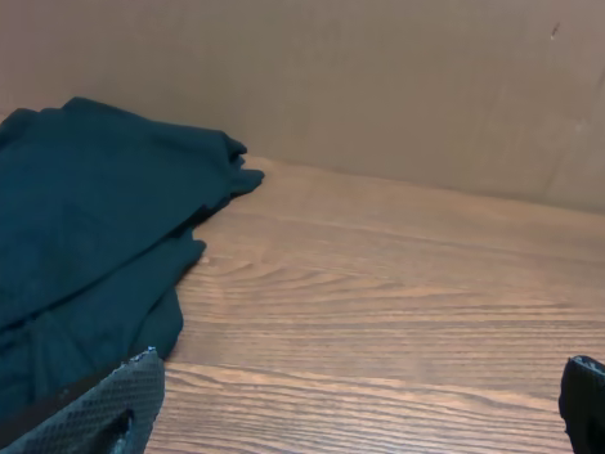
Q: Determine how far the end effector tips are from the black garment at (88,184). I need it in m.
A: 0.400 meters.
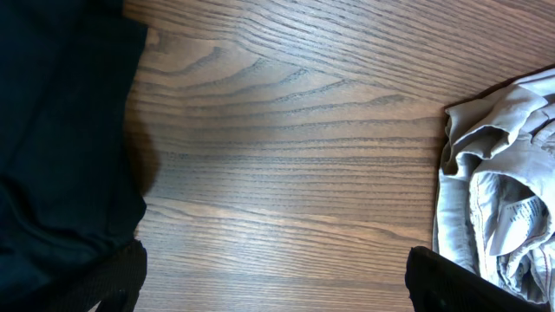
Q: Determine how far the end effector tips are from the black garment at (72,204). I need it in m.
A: 0.154 meters.
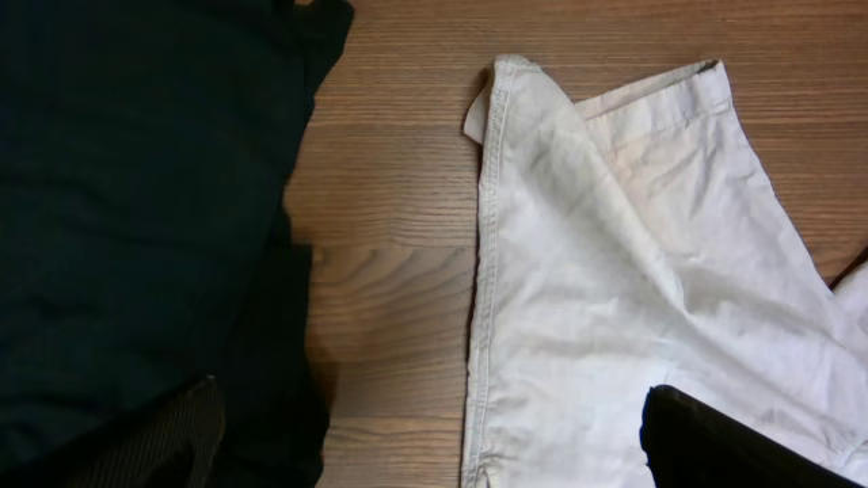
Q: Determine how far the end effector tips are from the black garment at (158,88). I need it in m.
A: 0.297 meters.
